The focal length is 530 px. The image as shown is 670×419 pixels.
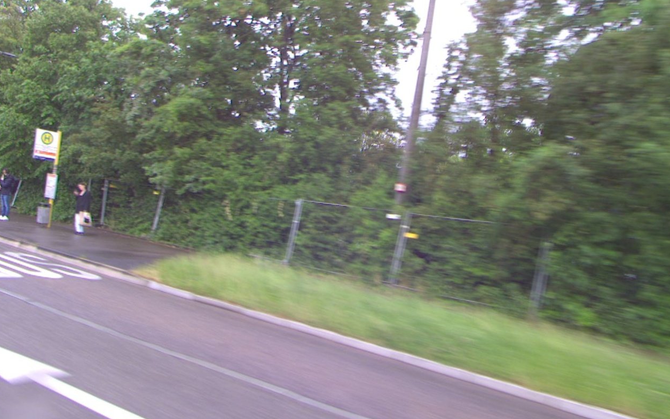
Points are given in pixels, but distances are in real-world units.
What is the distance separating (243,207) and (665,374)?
42.2 feet

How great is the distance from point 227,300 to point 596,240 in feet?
23.1

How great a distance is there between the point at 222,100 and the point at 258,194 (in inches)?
128

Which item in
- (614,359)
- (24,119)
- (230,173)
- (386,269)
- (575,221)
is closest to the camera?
(614,359)

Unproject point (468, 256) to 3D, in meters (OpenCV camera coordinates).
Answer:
(3.36, 1.15, 13.22)

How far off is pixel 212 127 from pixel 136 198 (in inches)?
223

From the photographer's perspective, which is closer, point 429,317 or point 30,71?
point 429,317

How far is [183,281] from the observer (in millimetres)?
10111

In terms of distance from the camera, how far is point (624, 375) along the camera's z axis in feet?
19.6

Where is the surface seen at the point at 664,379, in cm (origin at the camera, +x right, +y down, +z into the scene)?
(378, 187, 595)

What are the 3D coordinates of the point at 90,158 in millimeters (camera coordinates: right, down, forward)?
(-9142, -1795, 19835)

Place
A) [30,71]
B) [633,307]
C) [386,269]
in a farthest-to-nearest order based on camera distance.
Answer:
[30,71] → [386,269] → [633,307]

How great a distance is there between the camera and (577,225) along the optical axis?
10259mm

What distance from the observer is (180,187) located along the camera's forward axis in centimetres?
1885

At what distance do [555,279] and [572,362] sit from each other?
14.5 feet

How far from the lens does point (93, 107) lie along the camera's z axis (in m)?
23.0

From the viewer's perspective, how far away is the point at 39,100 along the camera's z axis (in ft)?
76.1

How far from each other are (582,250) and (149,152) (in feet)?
52.9

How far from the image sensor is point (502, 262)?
12.3 m

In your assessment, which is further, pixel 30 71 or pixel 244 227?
pixel 30 71

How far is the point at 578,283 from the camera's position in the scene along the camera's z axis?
1030 centimetres

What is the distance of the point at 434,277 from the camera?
12.7 metres

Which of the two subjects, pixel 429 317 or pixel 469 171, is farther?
pixel 469 171
